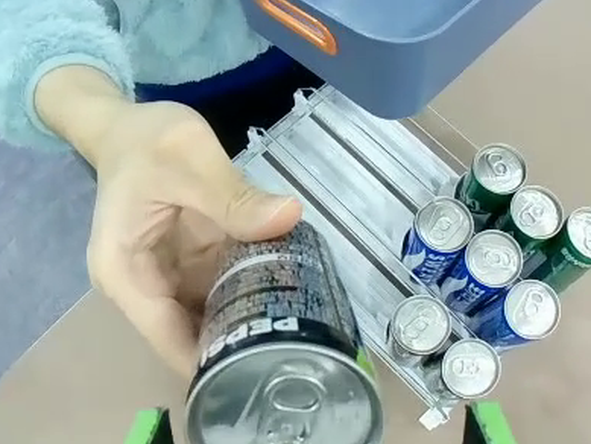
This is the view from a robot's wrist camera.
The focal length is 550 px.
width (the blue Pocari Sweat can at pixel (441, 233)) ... 4.8 cm
